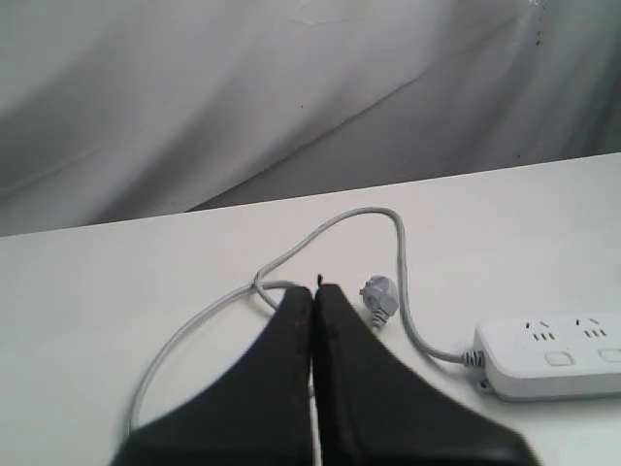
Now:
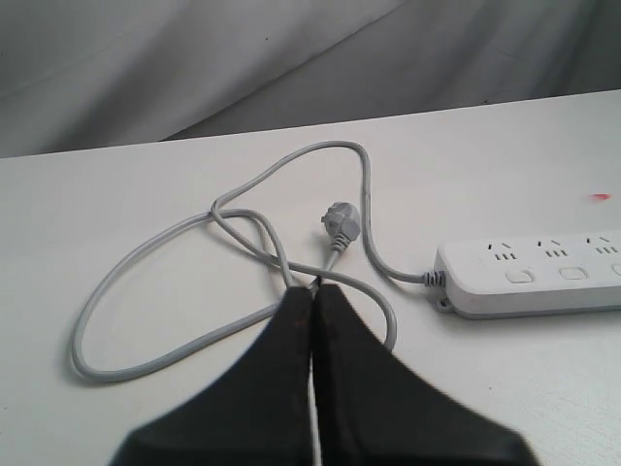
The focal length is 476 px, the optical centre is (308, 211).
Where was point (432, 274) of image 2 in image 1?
[471, 354]
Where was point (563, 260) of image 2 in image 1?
[602, 341]
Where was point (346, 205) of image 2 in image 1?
[383, 279]
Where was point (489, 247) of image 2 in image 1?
[527, 325]
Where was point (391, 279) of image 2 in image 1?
[430, 357]
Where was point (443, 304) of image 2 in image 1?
[484, 385]
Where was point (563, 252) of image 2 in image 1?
[602, 332]
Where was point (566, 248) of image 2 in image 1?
[605, 327]
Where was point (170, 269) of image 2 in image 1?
[217, 343]
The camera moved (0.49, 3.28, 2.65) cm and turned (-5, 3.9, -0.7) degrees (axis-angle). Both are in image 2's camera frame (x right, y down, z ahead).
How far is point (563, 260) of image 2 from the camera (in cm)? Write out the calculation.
Match in image 1: (602, 341)
Lens distortion: small
Without the rotation = (602, 341) rotated by (5, -3.9, 0.7) degrees = (553, 296)
Disparity in y = 296 − 260 = 36 px
Pixels from centre = 296 − 211 = 85 px
Depth = (focal length × move down − pixels from centre × move ahead) ÷ disparity = (476 × 3.28 − 85 × 2.65) ÷ 36 = (1561.28 − 225.25) ÷ 36 = 1336.03 ÷ 36 = 37.1 cm
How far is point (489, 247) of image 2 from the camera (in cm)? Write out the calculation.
Match in image 1: (527, 325)
Lens distortion: small
Without the rotation = (527, 325) rotated by (5, -3.9, 0.7) degrees = (485, 282)
Disparity in y = 282 − 247 = 35 px
Pixels from centre = 282 − 211 = 71 px
Depth = (focal length × move down − pixels from centre × move ahead) ÷ disparity = (476 × 3.28 − 71 × 2.65) ÷ 35 = (1561.28 − 188.15) ÷ 35 = 1373.13 ÷ 35 = 39.2 cm
